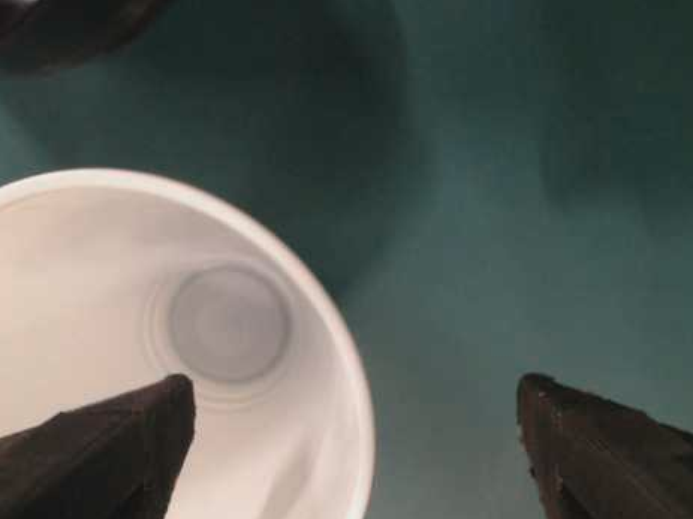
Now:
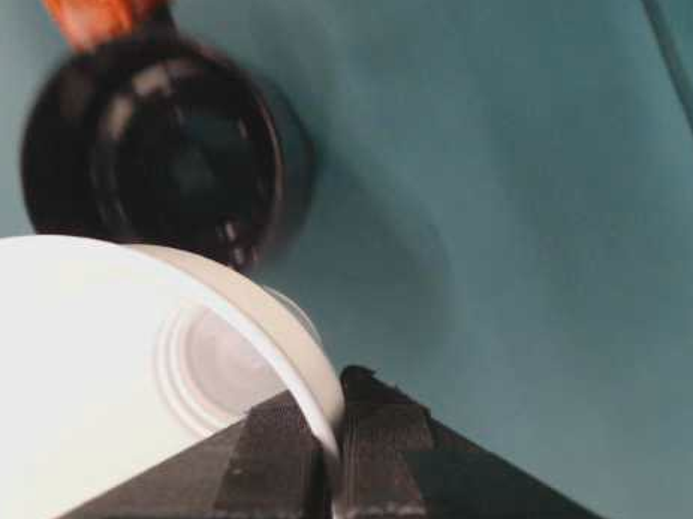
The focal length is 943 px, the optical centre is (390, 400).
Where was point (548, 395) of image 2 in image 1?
[550, 250]
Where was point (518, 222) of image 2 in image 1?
out of view
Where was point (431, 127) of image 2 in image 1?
out of view
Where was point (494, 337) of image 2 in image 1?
[471, 158]
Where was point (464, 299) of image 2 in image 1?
[426, 99]
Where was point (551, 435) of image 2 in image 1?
[553, 311]
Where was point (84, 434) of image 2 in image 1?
out of view
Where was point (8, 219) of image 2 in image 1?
out of view
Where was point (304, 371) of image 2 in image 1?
moved
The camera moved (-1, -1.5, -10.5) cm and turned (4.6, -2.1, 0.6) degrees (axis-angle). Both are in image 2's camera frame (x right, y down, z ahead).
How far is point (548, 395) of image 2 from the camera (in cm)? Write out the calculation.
In image 1: (550, 250)
Lens distortion: small
Without the rotation = (550, 250) rotated by (-4.6, 2.1, -0.6) degrees = (583, 324)
Parallax in y = 324 - 395 = -71 px
Pixels from centre = 324 - 400 = -76 px
Depth = (focal length * move down - pixels from centre * move ahead) / parallax = (943 * (-1.5) - (-76) * (-10.5)) / (-71) = (-1414.5 - 798) / (-71) = -2212.5 / (-71) = 31.2 cm
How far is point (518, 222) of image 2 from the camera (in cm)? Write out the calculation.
In image 1: out of view, so can't triangulate
Depth: about 30.5 cm
